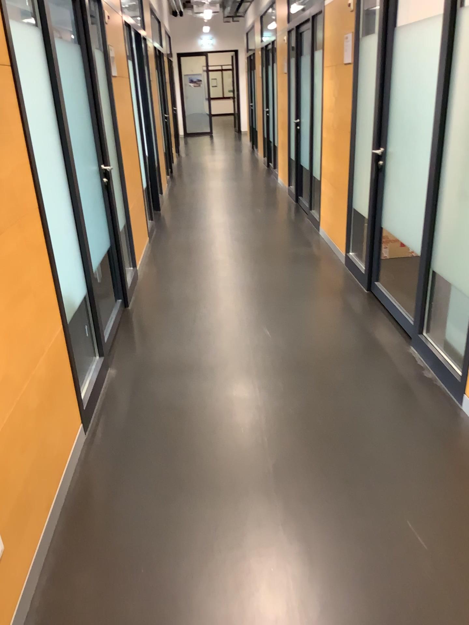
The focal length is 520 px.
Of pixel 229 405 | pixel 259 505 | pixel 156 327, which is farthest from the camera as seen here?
pixel 156 327

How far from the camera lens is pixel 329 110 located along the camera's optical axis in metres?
4.66

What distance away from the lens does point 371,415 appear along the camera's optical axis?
2.47 meters

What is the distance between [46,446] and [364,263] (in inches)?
114

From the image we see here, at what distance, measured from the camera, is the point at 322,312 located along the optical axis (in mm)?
3617

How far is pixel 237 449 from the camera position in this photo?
229cm

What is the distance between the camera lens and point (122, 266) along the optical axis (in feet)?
13.2

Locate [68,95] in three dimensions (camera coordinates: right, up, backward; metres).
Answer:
(-0.96, 1.23, -3.02)

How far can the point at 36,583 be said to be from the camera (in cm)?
169

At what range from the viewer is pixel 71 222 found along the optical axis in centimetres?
244

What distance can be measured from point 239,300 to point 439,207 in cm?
167

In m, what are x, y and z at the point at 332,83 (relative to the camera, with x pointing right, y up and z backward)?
(0.88, 1.97, -4.59)

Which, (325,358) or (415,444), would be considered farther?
(325,358)

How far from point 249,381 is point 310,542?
1.11 m

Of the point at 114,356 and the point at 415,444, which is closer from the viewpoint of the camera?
the point at 415,444

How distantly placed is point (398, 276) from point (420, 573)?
2526mm

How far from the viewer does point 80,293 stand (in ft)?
8.40

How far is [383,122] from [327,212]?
1.22 meters

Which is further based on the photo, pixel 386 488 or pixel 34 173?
pixel 386 488

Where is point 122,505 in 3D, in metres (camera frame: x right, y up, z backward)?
(-0.43, -0.77, -2.01)

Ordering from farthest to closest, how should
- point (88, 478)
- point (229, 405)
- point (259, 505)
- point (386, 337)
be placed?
point (386, 337), point (229, 405), point (88, 478), point (259, 505)

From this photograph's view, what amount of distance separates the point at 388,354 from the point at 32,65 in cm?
233

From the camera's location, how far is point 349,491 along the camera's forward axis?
2023 mm
